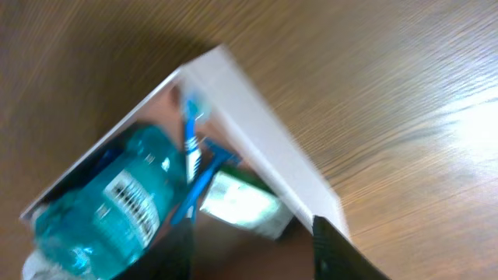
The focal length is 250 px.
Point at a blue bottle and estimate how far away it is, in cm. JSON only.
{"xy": [97, 226], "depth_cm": 14.9}
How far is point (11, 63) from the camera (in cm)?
24.2
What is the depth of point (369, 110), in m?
0.216
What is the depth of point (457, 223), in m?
0.256
